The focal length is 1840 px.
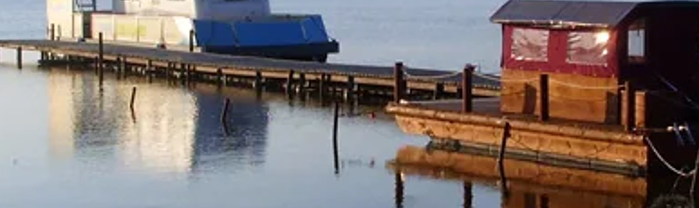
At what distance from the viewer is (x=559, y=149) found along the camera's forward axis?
24.7m

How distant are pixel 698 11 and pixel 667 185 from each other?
8.54 ft

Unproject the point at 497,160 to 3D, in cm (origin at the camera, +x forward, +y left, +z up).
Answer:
(2567, -207, -78)

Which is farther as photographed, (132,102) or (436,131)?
(132,102)

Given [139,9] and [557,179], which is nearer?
[557,179]

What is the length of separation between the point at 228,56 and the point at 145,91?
3.28 metres

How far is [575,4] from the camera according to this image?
25.2 meters

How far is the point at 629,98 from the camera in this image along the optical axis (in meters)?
23.6

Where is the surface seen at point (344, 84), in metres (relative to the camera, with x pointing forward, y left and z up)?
(38.08, 0.11, 0.41)

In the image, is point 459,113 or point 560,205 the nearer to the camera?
point 560,205

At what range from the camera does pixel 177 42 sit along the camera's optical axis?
46.5m

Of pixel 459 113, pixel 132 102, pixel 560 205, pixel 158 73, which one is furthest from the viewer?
pixel 158 73

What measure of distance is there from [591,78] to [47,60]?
2985 centimetres

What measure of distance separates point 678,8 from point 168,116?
12.5 metres

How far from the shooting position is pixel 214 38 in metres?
45.4

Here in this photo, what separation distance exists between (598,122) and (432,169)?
250 centimetres

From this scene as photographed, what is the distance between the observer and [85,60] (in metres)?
49.8

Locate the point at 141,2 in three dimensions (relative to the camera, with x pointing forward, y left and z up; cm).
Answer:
(4815, 538, 262)

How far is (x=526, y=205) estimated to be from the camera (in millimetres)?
22114

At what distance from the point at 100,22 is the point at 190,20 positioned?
4809mm

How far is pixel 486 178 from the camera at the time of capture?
80.0 feet

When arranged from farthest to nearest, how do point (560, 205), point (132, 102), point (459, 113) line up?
point (132, 102) → point (459, 113) → point (560, 205)

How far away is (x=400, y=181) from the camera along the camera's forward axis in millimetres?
24403
